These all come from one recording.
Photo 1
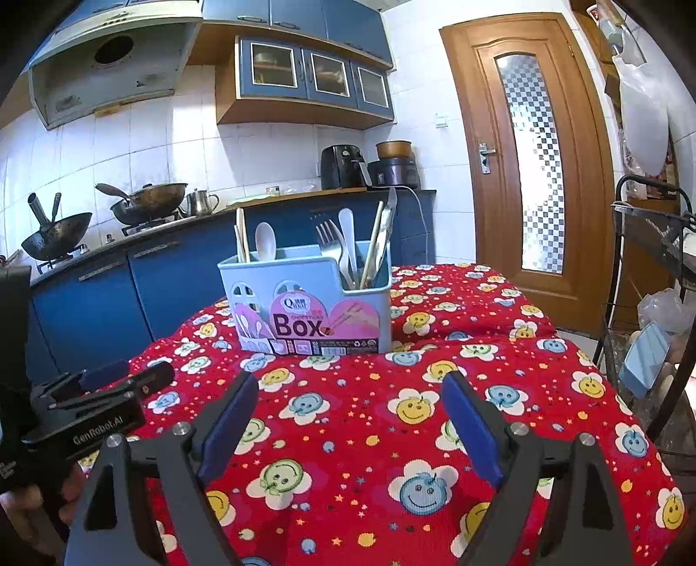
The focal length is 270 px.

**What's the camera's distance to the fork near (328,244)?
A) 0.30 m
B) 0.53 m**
A

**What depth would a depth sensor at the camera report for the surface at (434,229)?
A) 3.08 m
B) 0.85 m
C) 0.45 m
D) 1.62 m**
D

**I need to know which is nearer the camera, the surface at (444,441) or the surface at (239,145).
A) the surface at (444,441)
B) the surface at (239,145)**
A

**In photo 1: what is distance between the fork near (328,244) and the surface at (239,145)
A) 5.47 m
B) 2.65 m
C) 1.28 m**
C

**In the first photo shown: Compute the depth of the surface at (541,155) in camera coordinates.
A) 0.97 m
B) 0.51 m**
A

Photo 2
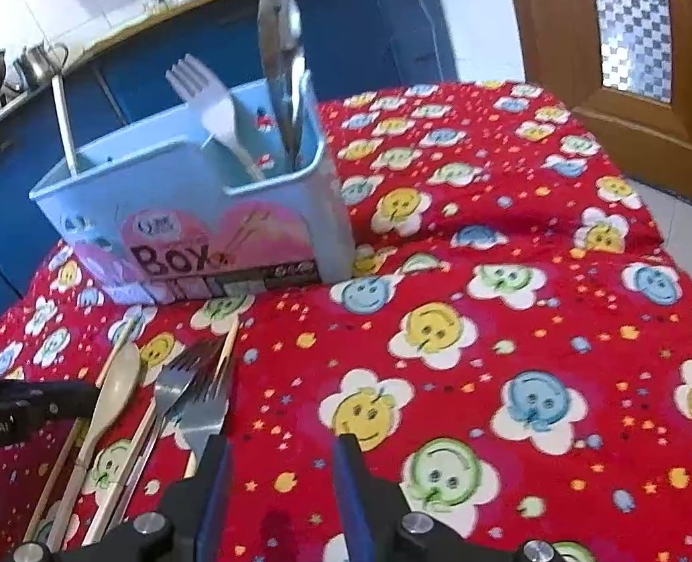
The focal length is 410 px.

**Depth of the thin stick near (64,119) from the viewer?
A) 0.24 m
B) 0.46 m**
A

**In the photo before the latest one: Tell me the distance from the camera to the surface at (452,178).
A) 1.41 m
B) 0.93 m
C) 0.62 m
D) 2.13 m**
A

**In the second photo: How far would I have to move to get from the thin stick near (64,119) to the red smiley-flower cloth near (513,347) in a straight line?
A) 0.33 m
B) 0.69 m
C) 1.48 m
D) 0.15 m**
A

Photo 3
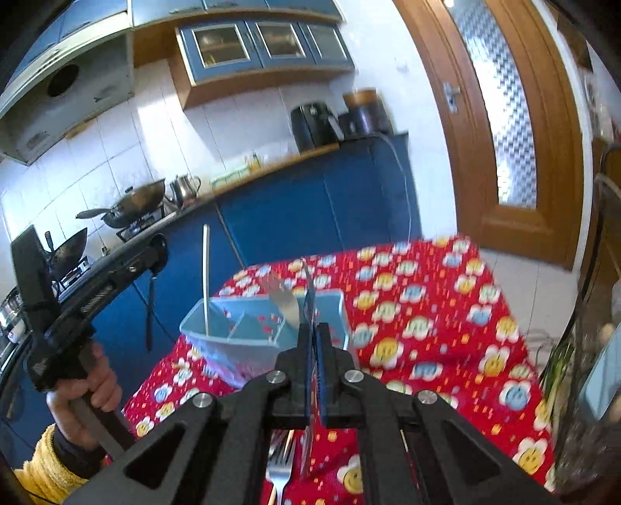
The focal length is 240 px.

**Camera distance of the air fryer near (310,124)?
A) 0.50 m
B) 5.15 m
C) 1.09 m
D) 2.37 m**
C

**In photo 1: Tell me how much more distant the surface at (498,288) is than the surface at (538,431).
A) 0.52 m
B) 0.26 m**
B

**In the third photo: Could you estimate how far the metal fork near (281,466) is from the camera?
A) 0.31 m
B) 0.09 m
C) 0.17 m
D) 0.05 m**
C

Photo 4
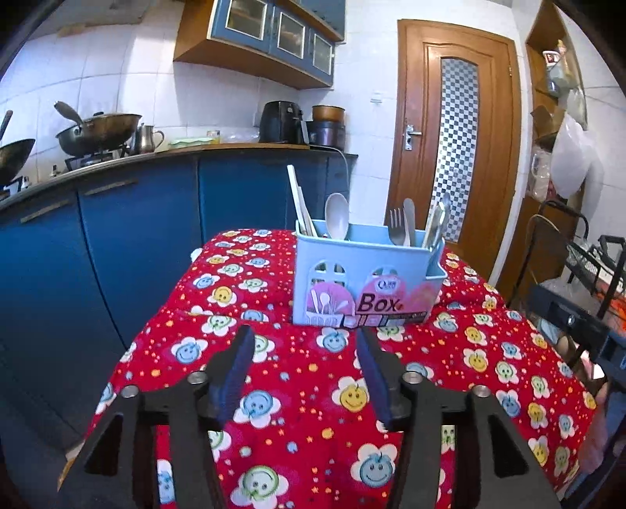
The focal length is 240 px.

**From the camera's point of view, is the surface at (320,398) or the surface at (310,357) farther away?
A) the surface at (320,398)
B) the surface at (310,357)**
B

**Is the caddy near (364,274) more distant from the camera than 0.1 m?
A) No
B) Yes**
B

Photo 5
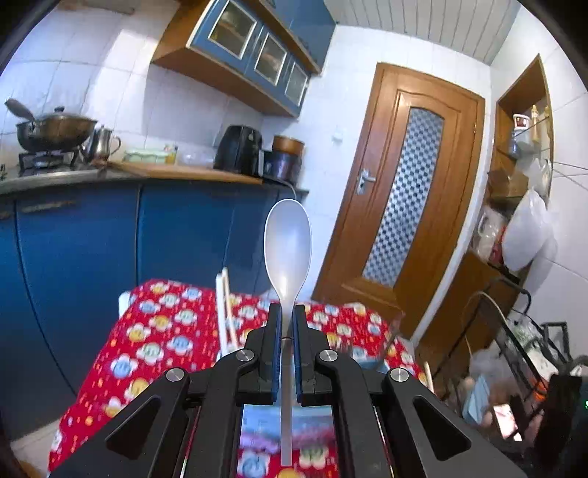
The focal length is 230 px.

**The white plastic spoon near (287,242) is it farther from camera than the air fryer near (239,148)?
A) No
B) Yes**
A

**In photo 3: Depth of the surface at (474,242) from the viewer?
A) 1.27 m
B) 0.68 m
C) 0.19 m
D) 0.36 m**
A

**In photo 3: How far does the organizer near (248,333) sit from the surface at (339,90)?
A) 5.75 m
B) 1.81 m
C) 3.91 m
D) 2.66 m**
B

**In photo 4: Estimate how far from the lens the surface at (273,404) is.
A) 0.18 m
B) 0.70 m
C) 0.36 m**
A

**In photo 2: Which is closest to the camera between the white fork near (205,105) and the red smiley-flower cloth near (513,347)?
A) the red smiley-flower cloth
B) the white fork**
A

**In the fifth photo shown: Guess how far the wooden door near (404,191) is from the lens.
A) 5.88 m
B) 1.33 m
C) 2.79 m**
B

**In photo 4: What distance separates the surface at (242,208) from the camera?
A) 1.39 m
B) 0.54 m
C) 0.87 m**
C

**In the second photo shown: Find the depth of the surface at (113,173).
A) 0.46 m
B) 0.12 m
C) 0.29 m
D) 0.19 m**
D

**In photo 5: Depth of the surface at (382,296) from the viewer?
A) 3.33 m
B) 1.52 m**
B

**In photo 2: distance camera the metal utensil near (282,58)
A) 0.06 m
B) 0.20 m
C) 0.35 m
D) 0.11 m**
B

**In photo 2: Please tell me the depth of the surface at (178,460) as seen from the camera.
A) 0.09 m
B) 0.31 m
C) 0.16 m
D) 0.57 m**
C

